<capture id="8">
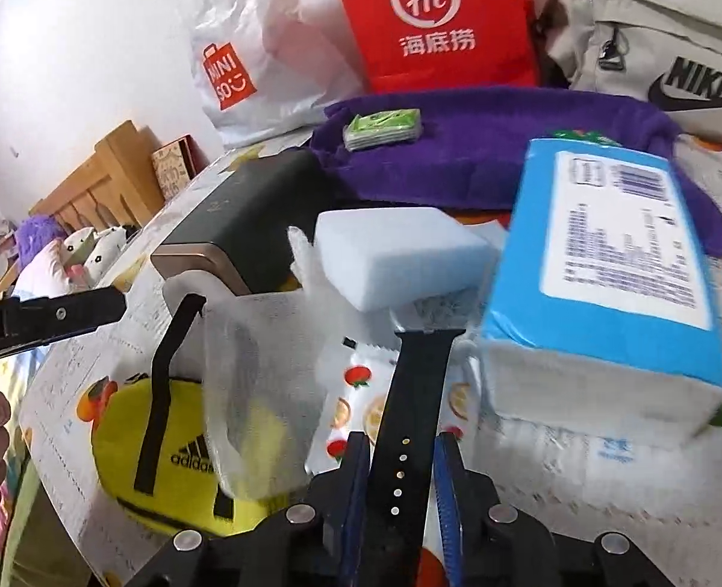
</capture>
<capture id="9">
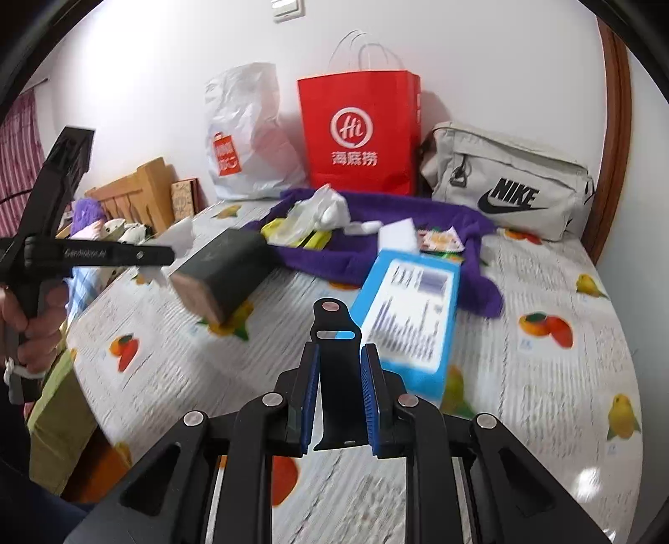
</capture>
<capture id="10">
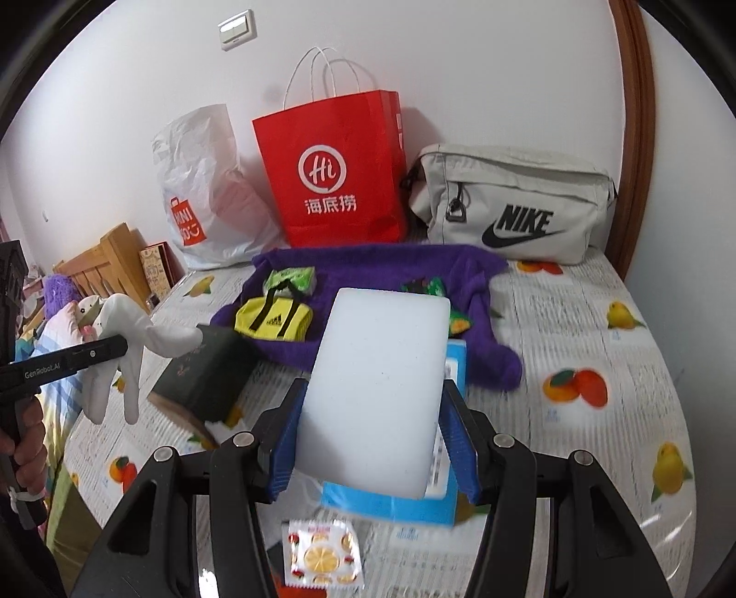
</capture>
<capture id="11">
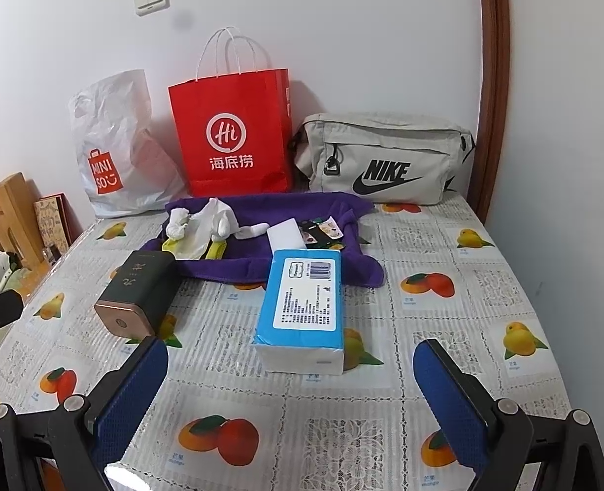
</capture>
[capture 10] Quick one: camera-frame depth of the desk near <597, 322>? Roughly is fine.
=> 300 millimetres.
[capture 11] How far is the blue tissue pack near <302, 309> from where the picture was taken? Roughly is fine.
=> 320 millimetres.
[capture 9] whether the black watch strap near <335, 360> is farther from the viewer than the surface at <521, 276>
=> No.
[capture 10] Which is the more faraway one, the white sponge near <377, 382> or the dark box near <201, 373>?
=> The dark box.
